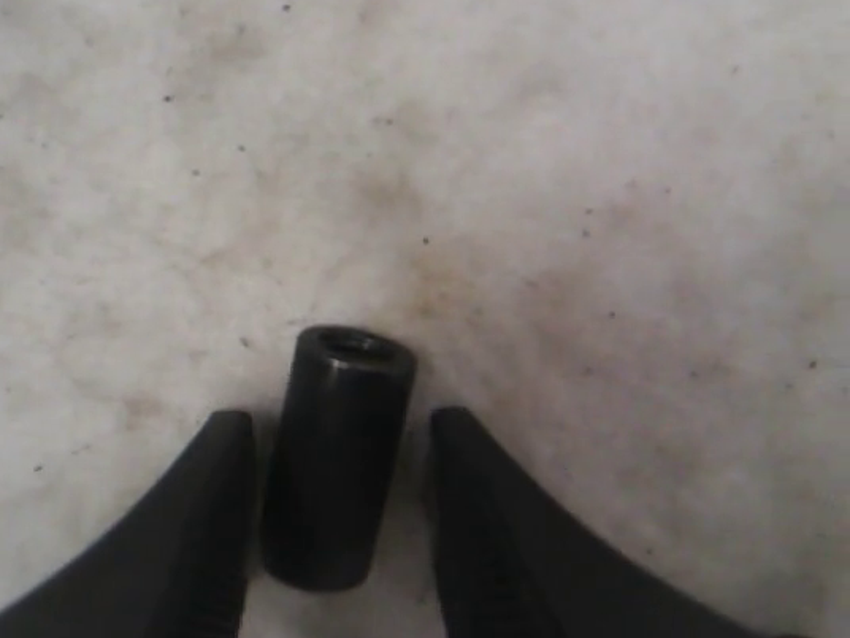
The estimated width of the short black sleeve is 1.7 centimeters.
At its longest, the short black sleeve measures roughly 3.7 centimeters.
